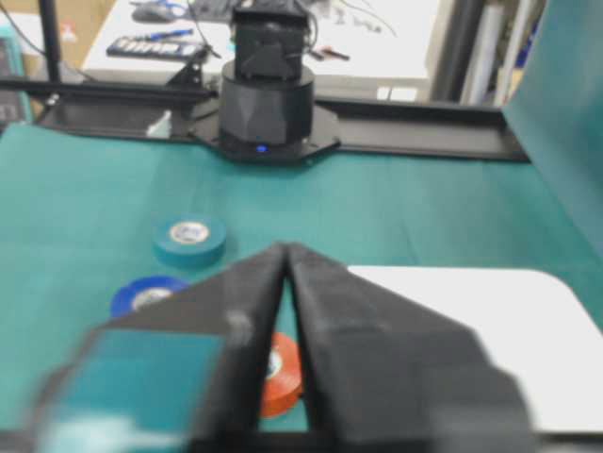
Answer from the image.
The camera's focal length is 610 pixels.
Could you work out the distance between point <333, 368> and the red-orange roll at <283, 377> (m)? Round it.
About 0.38 metres

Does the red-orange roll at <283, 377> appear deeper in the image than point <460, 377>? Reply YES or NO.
YES

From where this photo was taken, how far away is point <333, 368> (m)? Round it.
About 0.08 metres

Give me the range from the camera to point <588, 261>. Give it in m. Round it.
About 0.65 metres

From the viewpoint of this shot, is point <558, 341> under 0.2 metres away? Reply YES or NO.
NO

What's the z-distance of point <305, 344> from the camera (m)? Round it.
About 0.13 metres

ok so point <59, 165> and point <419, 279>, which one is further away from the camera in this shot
Point <59, 165>

